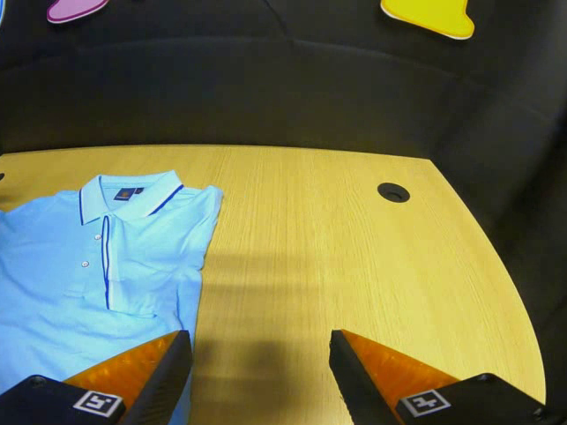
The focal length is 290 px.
From the camera's point of view, which is nearer: point (41, 207) or the blue shirt at (73, 274)?
the blue shirt at (73, 274)
From the camera's point of view, which is nearer: the bench at (312, 257) or point (66, 194)?
the bench at (312, 257)
From the camera's point of view, which is nearer: point (292, 379) or point (362, 303)?
point (292, 379)
